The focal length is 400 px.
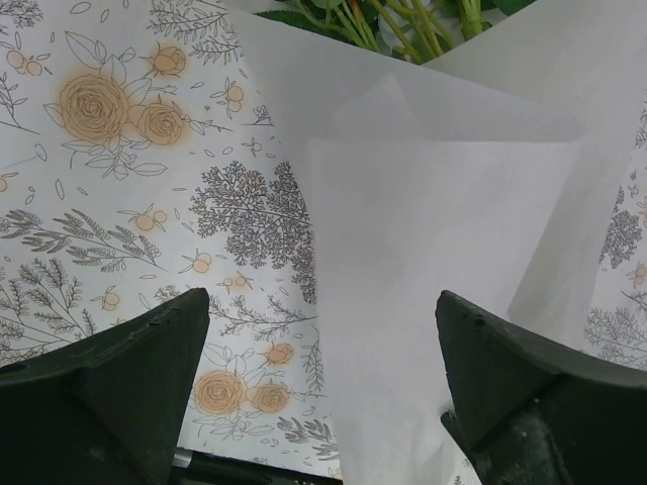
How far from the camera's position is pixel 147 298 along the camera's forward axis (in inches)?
11.00

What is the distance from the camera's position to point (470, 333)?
0.368 feet

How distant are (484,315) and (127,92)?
9.75 inches

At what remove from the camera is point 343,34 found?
246mm

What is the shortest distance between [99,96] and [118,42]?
35mm

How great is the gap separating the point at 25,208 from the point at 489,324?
28.4 centimetres

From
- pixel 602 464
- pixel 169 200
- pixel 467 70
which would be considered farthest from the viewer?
pixel 169 200

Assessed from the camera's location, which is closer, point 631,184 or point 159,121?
point 159,121

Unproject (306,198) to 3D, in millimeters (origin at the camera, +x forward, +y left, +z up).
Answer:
(283, 13, 34)

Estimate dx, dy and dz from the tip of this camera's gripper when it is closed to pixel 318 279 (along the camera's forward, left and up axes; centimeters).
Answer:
(14.8, 0.3, -0.6)

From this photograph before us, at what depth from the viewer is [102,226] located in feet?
0.864

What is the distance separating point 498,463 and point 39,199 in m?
0.289

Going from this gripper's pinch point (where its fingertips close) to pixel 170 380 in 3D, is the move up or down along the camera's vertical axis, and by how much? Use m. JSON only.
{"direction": "down", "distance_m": 0.019}

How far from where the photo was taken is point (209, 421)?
31.0 cm

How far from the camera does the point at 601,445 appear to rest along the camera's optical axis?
0.199 ft

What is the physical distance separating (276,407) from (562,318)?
10.37 inches

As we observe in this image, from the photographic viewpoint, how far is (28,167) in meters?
0.248

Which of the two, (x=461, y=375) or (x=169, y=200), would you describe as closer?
(x=461, y=375)

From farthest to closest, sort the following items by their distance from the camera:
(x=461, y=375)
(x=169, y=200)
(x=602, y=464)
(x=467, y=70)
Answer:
1. (x=169, y=200)
2. (x=467, y=70)
3. (x=461, y=375)
4. (x=602, y=464)

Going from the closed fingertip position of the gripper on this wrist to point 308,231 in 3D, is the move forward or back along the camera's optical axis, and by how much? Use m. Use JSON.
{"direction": "forward", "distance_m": 0.141}

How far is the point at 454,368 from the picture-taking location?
0.126m

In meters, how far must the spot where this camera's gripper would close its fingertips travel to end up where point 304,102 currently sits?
0.161

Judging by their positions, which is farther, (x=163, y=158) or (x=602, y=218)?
(x=602, y=218)

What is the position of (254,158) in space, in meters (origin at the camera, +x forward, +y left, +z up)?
(0.271, 0.049, 0.061)

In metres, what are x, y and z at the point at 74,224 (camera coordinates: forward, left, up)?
(0.260, 0.167, 0.014)

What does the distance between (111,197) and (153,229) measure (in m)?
0.033

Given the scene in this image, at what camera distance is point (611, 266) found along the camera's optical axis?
34.8cm
